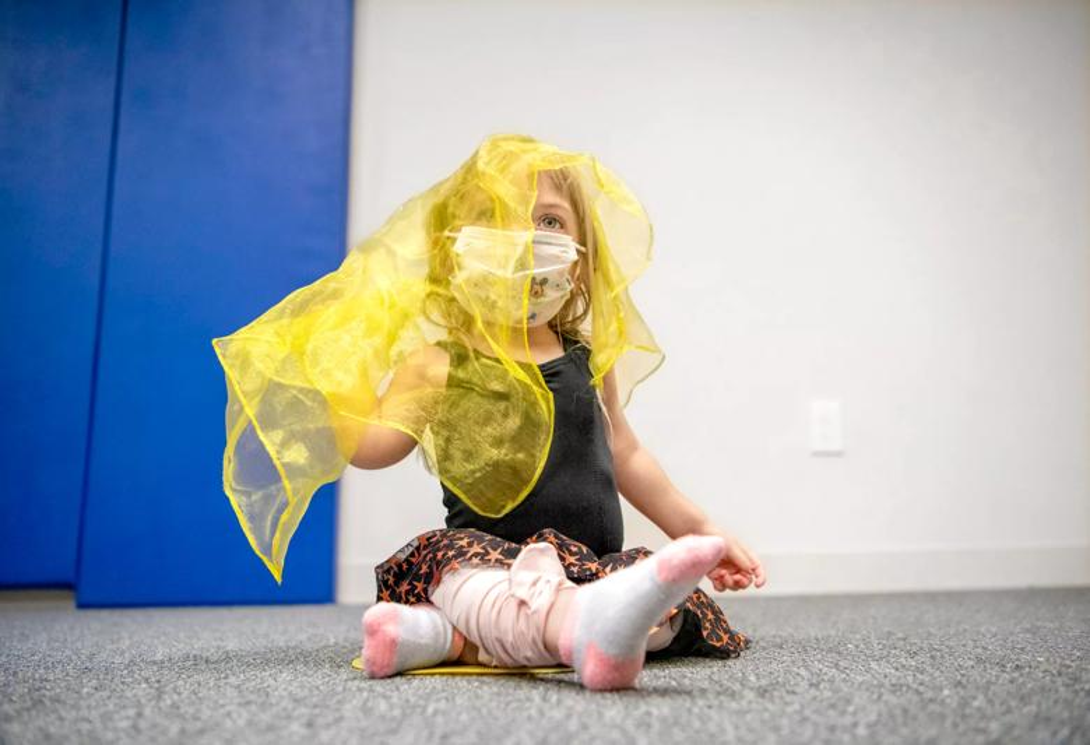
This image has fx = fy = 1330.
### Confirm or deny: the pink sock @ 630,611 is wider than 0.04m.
yes

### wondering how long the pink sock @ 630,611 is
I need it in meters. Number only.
0.18

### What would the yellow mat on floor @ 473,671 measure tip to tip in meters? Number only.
0.24

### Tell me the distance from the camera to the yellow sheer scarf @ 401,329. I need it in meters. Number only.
1.49

